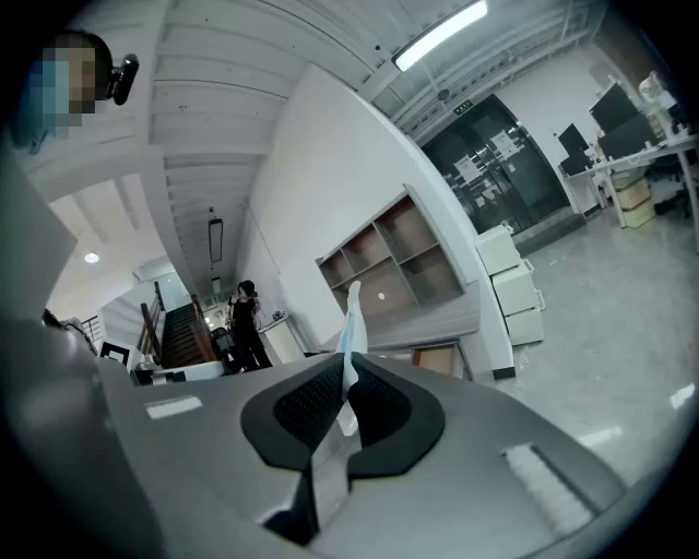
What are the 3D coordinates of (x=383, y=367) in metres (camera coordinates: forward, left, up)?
(0.083, -0.019, -0.052)

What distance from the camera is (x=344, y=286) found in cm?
134.2

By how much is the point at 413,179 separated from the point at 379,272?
1.984 ft

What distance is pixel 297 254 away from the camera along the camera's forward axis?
1.659 m

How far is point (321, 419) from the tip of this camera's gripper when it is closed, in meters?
0.044

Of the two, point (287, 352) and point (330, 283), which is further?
point (287, 352)

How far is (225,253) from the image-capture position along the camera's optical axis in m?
2.940

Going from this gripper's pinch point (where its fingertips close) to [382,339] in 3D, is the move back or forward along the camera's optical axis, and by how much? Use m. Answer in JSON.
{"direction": "forward", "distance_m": 0.638}

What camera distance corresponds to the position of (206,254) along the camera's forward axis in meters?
2.621

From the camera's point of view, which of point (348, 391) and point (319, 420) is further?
point (348, 391)

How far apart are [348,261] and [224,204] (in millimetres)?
2204

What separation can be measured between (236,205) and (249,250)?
79.1 centimetres

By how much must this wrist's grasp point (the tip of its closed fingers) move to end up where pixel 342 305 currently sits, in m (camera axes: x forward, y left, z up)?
(1.188, 0.048, -0.191)

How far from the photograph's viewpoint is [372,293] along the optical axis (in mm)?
1189

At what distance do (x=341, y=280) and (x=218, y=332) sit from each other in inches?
119.29

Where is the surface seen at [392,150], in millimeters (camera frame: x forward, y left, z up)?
(778, -243, 697)

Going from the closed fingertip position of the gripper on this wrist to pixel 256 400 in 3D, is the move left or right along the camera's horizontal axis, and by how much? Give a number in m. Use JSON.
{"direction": "left", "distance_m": 0.031}

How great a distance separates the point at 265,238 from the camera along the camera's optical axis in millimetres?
2044

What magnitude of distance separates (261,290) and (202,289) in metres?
2.458

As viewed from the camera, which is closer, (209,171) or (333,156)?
(333,156)

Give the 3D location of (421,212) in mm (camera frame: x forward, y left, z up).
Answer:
(699, -331, 287)

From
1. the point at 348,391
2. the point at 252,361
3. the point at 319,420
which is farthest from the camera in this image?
the point at 252,361

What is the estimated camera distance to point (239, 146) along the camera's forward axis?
3.905ft

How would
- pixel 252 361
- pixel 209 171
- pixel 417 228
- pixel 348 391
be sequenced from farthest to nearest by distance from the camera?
pixel 252 361, pixel 209 171, pixel 417 228, pixel 348 391

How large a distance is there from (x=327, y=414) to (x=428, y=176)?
100.9cm

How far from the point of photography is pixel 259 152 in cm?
135.9

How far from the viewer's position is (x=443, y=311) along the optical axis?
25.54 inches
